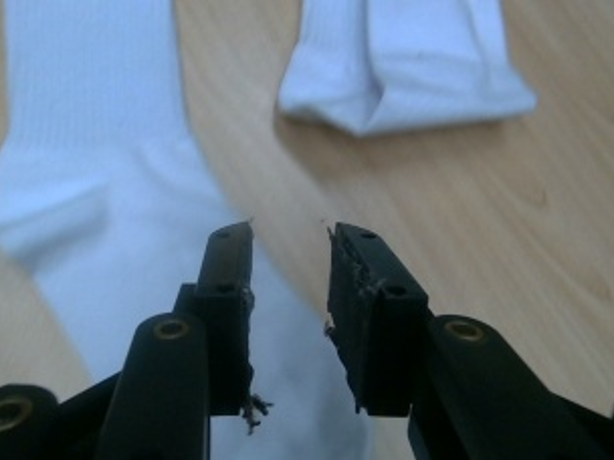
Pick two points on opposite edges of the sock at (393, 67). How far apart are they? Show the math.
Real span ≈ 10.3 cm
Edge pixels: (289, 67), (512, 67)
Span in pixels = 512 - 289 = 223 px
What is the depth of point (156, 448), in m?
0.049
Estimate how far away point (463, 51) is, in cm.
18.4
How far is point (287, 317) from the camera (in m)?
0.175
